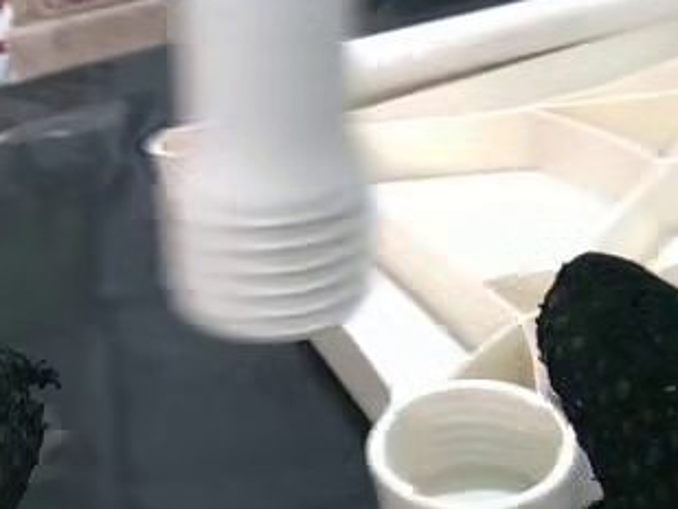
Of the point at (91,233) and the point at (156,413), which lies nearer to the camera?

point at (156,413)

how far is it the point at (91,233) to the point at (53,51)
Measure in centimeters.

75.7

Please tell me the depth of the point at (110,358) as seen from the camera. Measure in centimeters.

40.5

